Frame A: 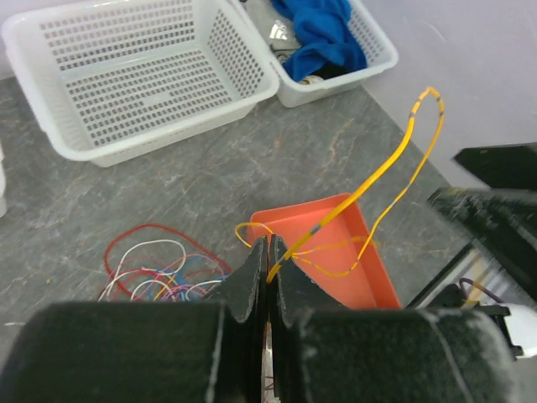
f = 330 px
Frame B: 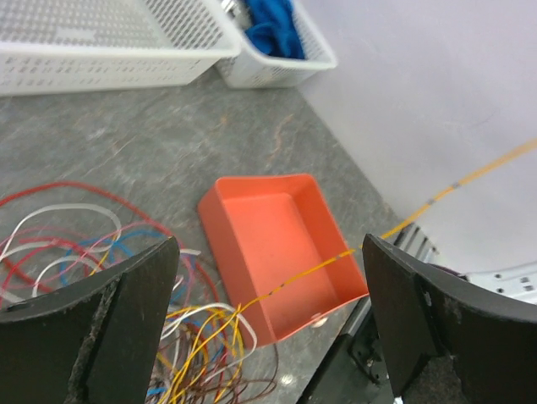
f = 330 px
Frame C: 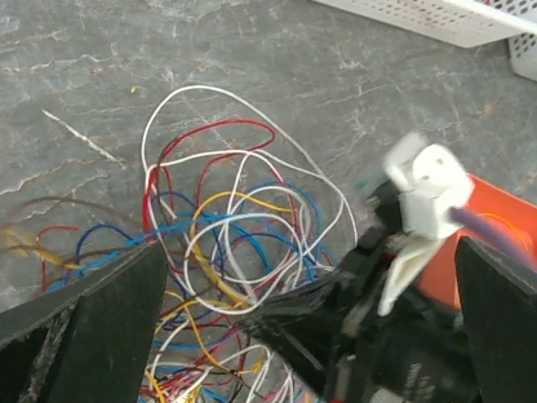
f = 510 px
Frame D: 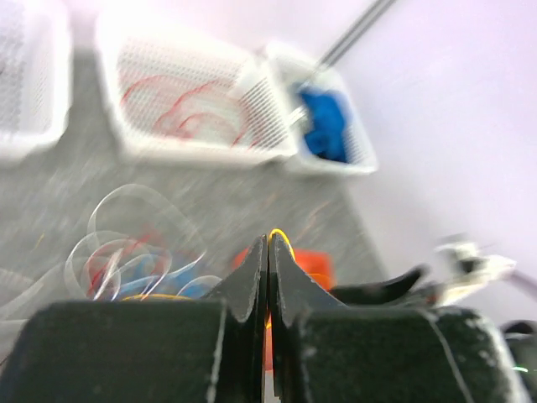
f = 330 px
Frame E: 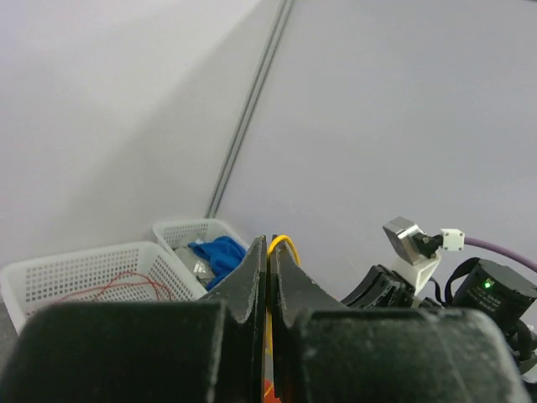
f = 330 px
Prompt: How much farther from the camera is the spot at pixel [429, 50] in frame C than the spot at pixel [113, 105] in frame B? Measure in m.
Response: 0.131m

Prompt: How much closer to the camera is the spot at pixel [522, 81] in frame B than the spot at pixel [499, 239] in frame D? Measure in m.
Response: 0.128m

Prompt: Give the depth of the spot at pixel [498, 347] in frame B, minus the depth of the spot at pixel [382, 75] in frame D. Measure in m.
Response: -0.766m

